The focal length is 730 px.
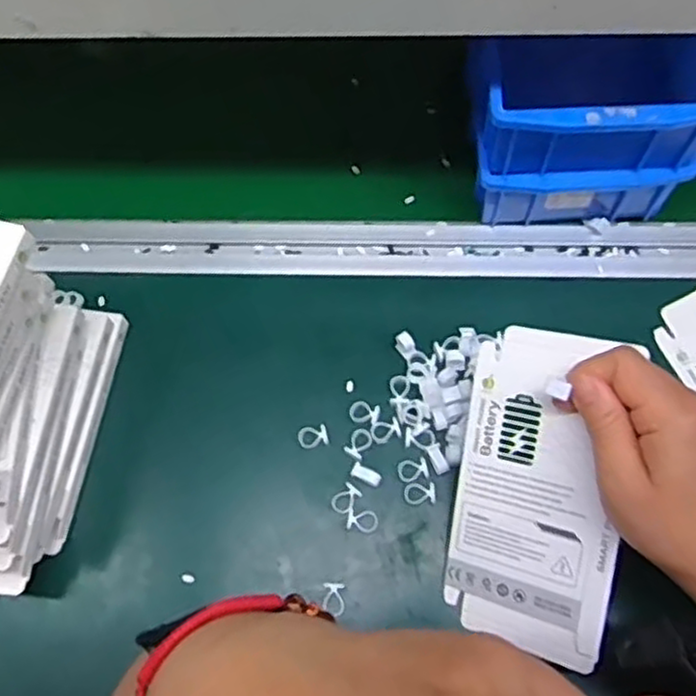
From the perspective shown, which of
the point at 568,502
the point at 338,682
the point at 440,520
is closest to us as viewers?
the point at 338,682

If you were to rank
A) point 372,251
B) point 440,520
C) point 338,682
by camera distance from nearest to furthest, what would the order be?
1. point 338,682
2. point 440,520
3. point 372,251

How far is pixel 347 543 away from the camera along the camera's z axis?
435 millimetres

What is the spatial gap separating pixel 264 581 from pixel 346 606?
51mm

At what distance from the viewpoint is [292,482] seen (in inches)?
17.77

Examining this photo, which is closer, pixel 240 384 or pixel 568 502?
pixel 568 502

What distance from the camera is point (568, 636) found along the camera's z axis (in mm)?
385

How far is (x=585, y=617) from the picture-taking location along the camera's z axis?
0.381 meters

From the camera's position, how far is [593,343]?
0.378m

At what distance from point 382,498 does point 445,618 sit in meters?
0.076

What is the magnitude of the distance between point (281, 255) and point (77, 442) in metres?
0.182

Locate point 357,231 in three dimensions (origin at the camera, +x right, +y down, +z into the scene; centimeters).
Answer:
(0.6, -8.2, 51.6)

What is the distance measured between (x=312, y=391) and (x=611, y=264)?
0.724 feet

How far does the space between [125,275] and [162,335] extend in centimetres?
5.3

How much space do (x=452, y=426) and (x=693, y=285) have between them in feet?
0.628

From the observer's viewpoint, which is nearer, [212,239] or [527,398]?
[527,398]

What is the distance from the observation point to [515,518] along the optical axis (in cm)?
39.9

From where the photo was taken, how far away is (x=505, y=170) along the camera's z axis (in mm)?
445

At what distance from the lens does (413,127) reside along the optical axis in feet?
1.835

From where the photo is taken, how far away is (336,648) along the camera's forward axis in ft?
0.573

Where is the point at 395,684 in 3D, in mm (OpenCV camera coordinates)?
(10, 71, 154)

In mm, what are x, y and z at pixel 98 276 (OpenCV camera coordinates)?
(-171, -49, 500)

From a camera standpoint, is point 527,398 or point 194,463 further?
point 194,463
